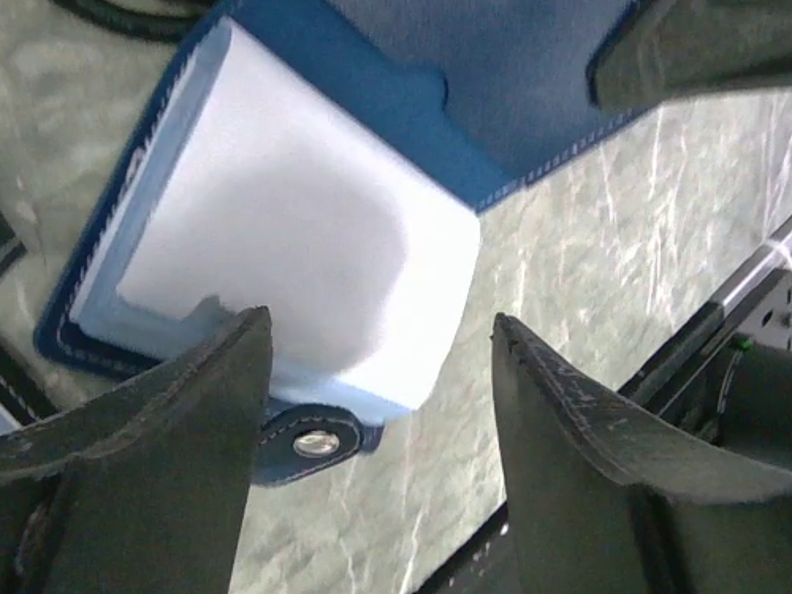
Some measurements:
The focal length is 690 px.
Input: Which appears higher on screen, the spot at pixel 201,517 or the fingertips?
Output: the fingertips
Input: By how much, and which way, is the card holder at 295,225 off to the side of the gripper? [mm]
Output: left: 20 millimeters
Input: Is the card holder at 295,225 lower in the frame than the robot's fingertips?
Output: no
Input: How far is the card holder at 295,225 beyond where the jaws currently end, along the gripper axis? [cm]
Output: 2.1 centimeters
